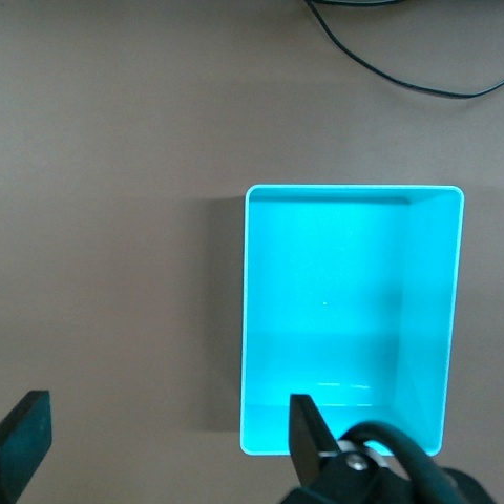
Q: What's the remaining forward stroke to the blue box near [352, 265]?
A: About 391mm.
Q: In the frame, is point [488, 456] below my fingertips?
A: Yes.
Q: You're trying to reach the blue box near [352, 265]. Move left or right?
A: Right.
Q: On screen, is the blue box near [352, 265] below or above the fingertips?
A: Above.
